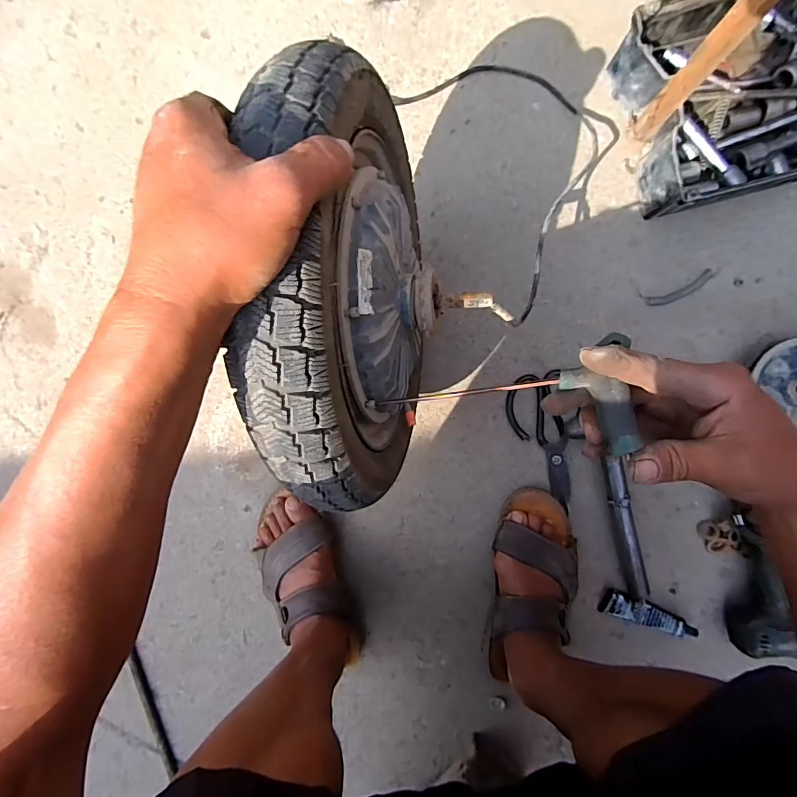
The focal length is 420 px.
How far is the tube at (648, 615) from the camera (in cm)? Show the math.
Edge pixels: (600, 598), (699, 633)
Physical size: about 13.9 cm
Apparent size = sqrt((699 - 600)^2 + (633 - 598)^2) = 105 px
Depth = focal length * physical size / apparent size = 420 * 13.9 / 105 = 55.6 cm
